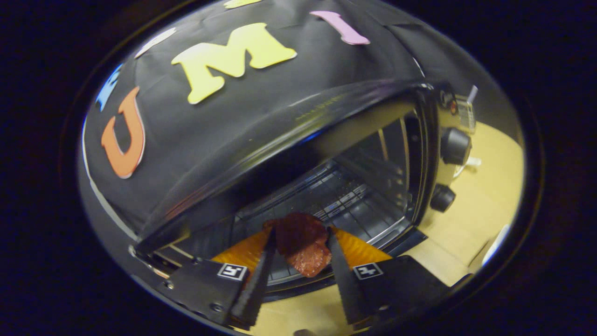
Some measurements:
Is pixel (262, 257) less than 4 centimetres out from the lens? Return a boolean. False
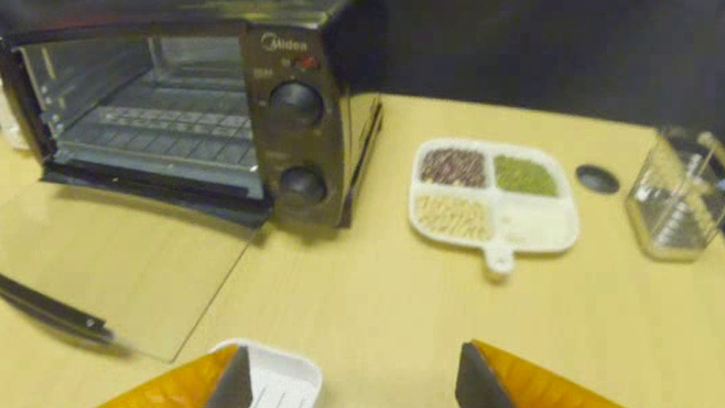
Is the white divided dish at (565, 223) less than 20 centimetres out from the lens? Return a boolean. False
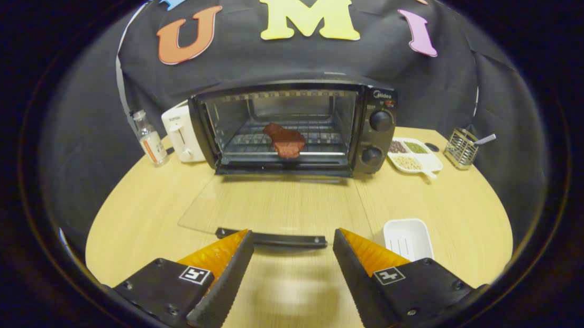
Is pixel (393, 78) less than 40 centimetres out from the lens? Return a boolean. False
